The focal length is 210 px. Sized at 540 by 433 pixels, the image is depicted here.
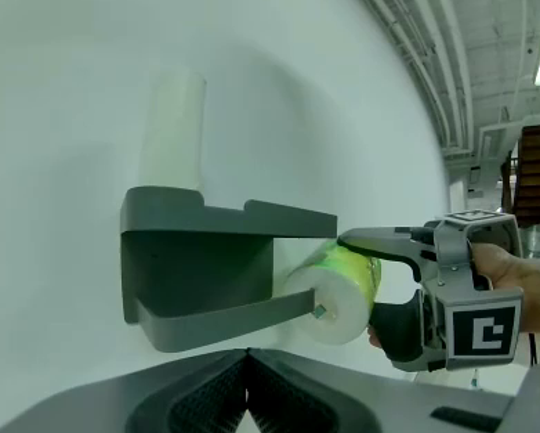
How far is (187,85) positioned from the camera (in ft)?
0.64

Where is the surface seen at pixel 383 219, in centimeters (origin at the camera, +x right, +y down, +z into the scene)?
(29.5, 0.2, 51.6)

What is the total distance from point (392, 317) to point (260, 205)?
197 millimetres

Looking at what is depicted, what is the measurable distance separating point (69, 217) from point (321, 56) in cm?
50.4

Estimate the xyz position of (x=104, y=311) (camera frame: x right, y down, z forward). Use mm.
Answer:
(-134, 75, 127)

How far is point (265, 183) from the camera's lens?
10.01 inches

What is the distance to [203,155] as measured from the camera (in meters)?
0.20

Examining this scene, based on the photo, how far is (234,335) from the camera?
116mm

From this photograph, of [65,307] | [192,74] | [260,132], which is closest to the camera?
[65,307]

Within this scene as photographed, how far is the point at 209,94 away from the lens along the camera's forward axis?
0.694 feet

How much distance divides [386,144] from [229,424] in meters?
0.71

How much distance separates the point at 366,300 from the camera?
6.75 inches

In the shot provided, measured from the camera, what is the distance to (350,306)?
0.18 m

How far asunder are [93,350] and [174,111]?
9.08 inches

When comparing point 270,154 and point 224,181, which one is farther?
point 270,154

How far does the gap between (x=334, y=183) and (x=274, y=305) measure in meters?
0.27

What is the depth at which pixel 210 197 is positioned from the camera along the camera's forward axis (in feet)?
0.67

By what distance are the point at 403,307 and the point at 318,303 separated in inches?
4.19

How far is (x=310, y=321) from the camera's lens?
0.20m

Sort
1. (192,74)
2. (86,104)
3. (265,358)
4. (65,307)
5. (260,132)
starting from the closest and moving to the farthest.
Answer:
(265,358) < (65,307) < (86,104) < (192,74) < (260,132)

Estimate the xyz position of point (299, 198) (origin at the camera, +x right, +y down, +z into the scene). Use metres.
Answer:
(0.041, -0.025, 0.293)

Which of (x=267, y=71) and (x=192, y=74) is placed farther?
(x=267, y=71)

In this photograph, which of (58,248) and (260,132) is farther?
(260,132)
